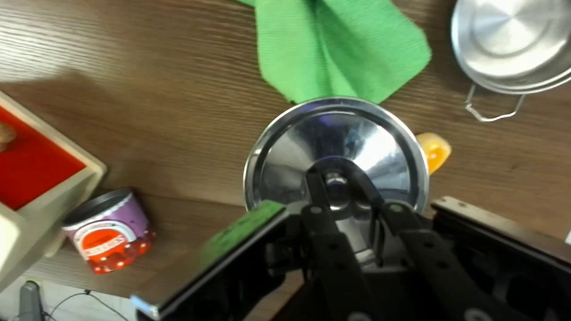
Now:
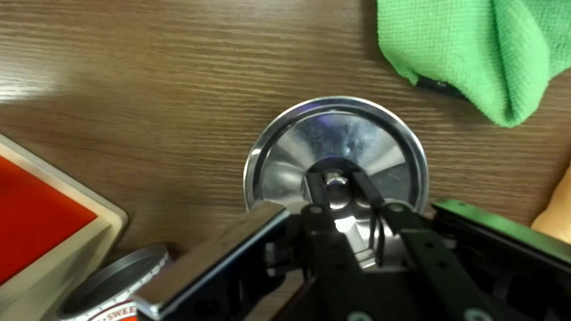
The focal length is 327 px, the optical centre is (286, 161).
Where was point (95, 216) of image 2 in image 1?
[85, 166]
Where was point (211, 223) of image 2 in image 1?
[162, 177]
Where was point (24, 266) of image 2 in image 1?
[39, 194]
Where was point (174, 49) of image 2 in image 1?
[136, 59]
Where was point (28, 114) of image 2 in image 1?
[39, 93]
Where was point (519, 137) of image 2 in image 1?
hidden
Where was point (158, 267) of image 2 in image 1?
[123, 202]
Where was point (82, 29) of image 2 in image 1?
[74, 40]
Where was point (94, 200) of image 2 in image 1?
[84, 155]
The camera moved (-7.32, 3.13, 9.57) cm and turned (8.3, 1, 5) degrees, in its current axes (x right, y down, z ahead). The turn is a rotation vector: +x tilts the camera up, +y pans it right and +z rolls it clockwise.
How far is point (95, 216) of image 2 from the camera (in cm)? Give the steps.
Match in image 1: (85, 166)
Lens distortion: small
With the camera's turn undone = (85, 166) rotated by (-8.3, -1, -5) degrees = (77, 232)
Parallax in x = 77 - 95 = -18 px
Pixels from centre = 77 - 286 = -209 px
Depth = (focal length · move right - pixels from centre · move ahead) / parallax = (327 · (-7.32) - (-209) · 9.57) / (-18) = (-2393.64 - (-2000.13)) / (-18) = -393.51 / (-18) = 21.9 cm
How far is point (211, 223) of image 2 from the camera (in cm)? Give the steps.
Match in image 1: (162, 177)
Lens distortion: small
With the camera's turn undone = (162, 177) rotated by (-8.3, -1, -5) degrees = (157, 237)
Parallax in x = 157 - 211 = -54 px
Pixels from centre = 157 - 286 = -129 px
Depth = (focal length · move right - pixels from centre · move ahead) / parallax = (327 · (-7.32) - (-129) · 9.57) / (-54) = (-2393.64 - (-1234.53)) / (-54) = -1159.11 / (-54) = 21.5 cm
